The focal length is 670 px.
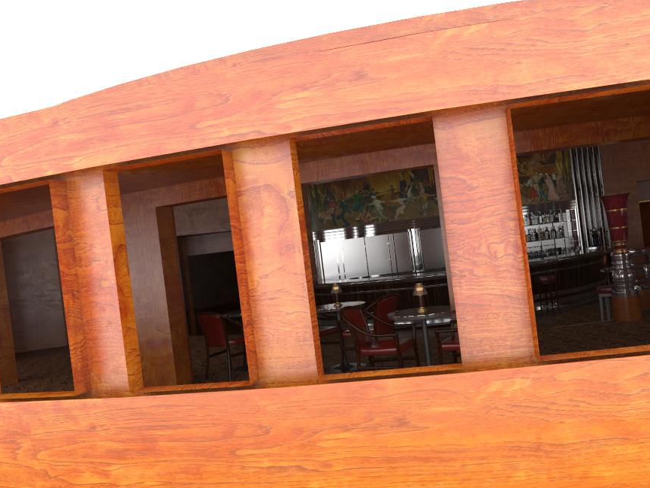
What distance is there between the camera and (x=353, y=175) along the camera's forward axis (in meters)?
6.51

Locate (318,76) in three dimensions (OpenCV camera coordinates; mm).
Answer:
(-34, -959, 3824)

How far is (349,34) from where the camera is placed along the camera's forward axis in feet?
21.6

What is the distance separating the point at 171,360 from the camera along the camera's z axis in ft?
23.8

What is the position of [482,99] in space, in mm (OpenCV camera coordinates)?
(863, -793, 3665)

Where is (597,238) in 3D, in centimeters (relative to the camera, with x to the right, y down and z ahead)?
(630, -12, 1537)

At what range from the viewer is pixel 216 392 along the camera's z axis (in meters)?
4.02

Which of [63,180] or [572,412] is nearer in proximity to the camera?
[572,412]

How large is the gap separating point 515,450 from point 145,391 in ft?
7.48

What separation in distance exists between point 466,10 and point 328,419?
433cm

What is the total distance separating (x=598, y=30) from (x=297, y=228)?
6.59 ft

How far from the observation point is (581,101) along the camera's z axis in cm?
506

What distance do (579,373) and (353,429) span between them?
1.29m

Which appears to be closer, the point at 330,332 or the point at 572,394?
the point at 572,394

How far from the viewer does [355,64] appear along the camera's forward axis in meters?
3.78

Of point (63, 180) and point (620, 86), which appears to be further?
point (63, 180)

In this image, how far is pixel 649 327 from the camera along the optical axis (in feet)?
25.6

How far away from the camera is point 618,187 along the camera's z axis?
1548 cm

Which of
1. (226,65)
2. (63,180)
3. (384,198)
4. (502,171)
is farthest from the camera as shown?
(384,198)

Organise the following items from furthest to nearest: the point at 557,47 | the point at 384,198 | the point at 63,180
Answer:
the point at 384,198 > the point at 63,180 > the point at 557,47

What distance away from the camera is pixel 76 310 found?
450 cm

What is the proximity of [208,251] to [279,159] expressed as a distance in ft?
39.9

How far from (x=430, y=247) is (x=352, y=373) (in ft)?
40.2
